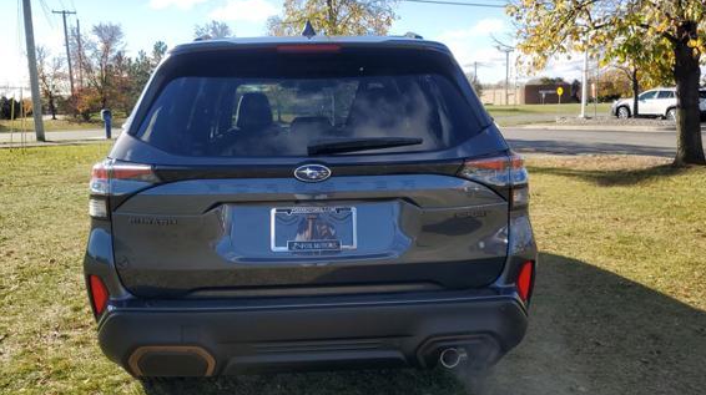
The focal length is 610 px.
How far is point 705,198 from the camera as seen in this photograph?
8133mm

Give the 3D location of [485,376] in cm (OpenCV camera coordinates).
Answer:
(73, 99, 341)

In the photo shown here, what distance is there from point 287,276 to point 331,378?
122cm

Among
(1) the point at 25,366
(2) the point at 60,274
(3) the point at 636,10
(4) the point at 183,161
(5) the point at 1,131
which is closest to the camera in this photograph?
(4) the point at 183,161

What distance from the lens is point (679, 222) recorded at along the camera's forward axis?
6989 mm

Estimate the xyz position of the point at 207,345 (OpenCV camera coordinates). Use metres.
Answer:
(-0.57, 0.58, 2.38)

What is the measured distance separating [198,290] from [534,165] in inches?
454

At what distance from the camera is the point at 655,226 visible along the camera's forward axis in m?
6.85

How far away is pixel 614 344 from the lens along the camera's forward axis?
3810 millimetres

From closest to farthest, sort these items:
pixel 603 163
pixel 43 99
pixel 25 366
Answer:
pixel 25 366 < pixel 603 163 < pixel 43 99

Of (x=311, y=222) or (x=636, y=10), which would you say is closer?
(x=311, y=222)

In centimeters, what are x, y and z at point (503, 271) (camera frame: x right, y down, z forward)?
(62, 30, 255)

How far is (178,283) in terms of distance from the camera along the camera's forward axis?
2401 millimetres

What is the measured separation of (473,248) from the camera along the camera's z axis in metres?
2.50

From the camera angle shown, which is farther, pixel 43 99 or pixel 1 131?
pixel 43 99

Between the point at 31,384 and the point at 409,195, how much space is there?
2398 mm

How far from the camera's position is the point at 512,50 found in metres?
11.7

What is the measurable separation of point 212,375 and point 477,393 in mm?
1440

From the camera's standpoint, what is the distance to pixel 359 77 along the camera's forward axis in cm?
263

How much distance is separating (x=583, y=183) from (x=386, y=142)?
8.42 metres

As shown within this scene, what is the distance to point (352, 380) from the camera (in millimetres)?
3347

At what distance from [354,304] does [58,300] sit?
3.24 m

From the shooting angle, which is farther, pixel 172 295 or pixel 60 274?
pixel 60 274
